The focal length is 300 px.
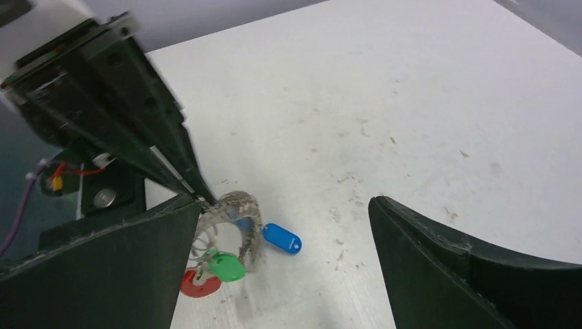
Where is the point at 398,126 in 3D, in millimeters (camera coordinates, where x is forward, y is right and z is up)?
(428, 158, 54)

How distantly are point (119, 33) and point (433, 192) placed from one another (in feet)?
1.164

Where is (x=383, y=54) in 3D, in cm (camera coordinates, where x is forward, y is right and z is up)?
(52.2, 16.6, 19.3)

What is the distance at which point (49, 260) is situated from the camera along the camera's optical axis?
64 mm

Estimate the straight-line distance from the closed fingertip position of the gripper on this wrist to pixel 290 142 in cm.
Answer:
28.6

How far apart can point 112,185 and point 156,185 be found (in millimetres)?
59

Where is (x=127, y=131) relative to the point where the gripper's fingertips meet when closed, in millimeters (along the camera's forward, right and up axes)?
(34, -97, 38)

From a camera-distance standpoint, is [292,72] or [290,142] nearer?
[290,142]

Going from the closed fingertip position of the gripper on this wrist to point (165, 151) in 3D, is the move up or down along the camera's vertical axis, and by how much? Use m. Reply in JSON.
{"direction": "up", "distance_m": 0.026}

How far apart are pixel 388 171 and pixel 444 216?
0.084m

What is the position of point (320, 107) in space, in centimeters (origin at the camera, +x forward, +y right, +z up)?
(46.4, 4.9, 8.7)

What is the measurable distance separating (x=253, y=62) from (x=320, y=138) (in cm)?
22.0

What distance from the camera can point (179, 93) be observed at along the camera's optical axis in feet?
1.696

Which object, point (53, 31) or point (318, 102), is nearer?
point (53, 31)

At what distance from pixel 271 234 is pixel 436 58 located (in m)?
0.411

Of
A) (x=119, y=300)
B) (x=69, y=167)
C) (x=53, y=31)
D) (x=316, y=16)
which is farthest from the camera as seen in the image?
(x=316, y=16)

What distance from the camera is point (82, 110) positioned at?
0.166m

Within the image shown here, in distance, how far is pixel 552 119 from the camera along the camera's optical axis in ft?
1.339

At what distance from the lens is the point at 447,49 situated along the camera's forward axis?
0.514 metres

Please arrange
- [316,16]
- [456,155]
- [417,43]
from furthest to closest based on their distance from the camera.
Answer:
[316,16] → [417,43] → [456,155]

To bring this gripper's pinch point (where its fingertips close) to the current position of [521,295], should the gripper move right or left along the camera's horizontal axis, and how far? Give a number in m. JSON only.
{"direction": "right", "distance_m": 0.046}

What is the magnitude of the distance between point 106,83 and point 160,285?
4.96 inches

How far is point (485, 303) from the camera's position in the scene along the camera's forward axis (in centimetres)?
6.3

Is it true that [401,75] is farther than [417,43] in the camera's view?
No

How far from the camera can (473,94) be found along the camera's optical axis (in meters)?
0.448

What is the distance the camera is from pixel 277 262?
0.336 meters

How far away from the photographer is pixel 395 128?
42.7 centimetres
